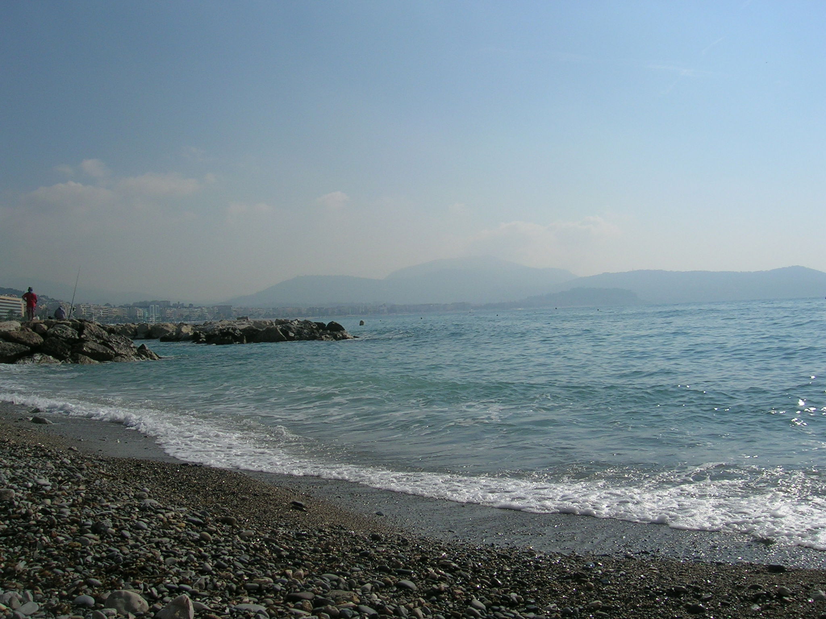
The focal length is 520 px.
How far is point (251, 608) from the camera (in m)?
3.020
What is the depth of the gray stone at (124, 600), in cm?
291.6
